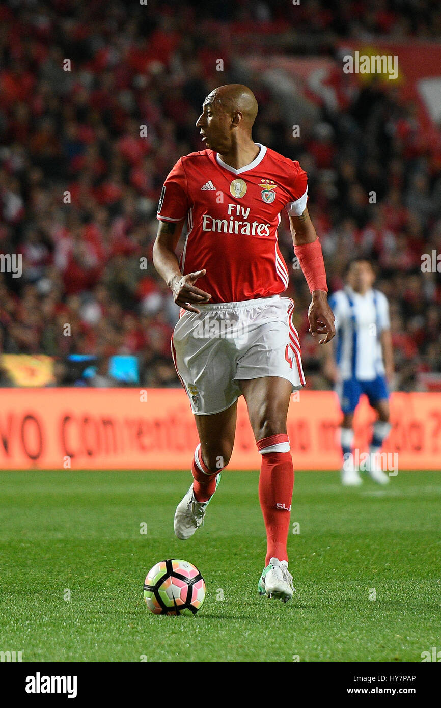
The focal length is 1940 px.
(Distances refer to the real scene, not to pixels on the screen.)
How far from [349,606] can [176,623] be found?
1004 millimetres

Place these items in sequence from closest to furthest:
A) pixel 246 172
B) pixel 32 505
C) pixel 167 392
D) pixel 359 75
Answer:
pixel 246 172 → pixel 32 505 → pixel 167 392 → pixel 359 75

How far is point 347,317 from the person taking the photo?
20859 millimetres

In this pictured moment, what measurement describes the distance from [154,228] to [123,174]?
2482 mm

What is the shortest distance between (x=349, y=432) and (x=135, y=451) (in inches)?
148

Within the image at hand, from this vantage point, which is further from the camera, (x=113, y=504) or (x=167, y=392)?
(x=167, y=392)

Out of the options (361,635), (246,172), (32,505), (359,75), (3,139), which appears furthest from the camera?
(359,75)

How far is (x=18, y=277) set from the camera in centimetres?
2887

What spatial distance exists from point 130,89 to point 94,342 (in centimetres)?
892

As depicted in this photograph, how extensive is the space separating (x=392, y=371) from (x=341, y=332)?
843 millimetres

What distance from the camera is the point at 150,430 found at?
930 inches

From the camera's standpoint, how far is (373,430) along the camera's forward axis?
22328 millimetres

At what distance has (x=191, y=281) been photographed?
880cm

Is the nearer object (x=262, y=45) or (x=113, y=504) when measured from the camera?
(x=113, y=504)

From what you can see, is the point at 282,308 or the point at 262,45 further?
the point at 262,45

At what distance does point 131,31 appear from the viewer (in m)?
36.5

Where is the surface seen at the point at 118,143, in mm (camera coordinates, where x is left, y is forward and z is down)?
(1742, 33250, -3611)

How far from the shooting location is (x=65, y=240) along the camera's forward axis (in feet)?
96.2

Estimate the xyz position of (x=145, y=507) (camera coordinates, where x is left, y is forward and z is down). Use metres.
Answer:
(0.65, 16.77, 1.32)

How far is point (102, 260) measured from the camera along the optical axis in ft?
97.5

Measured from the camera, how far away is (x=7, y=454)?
22.8 metres

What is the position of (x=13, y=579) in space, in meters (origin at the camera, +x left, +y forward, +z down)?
(1.06, 9.96, 1.16)

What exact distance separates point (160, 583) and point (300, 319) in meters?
20.9
